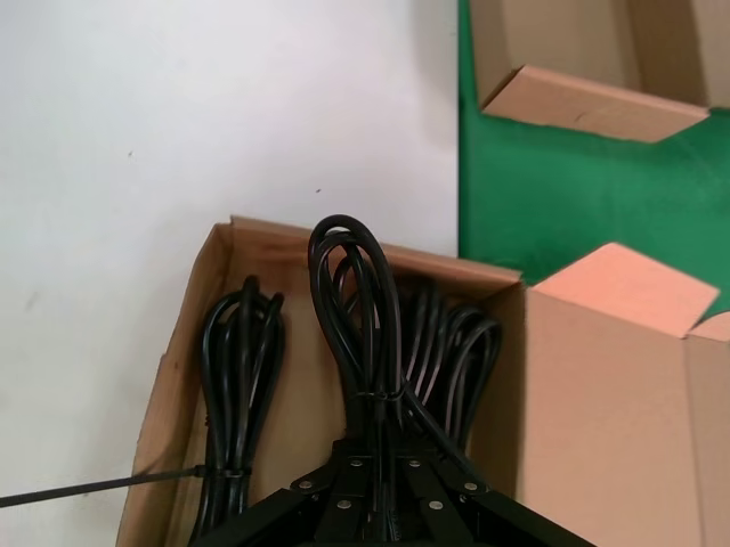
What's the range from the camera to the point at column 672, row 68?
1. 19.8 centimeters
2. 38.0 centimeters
2
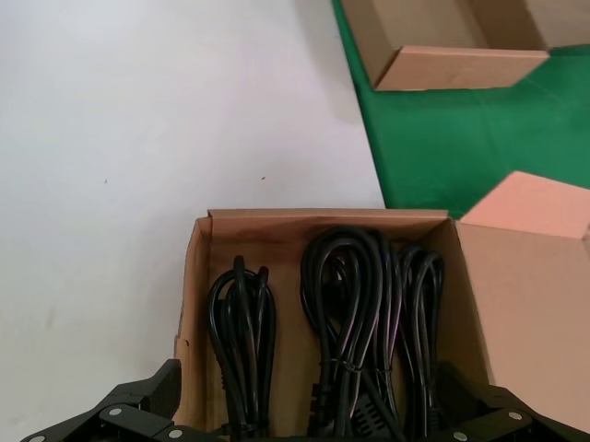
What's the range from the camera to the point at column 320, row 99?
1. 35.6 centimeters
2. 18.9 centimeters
1
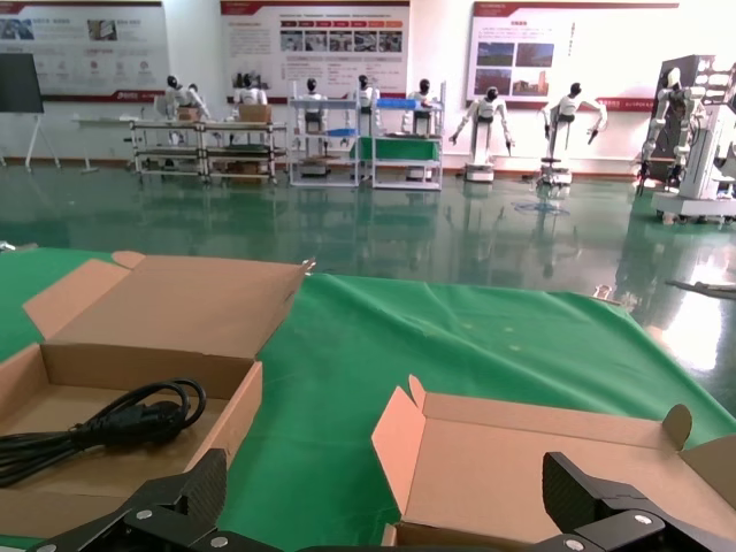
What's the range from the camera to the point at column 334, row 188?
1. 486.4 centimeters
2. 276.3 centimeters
1
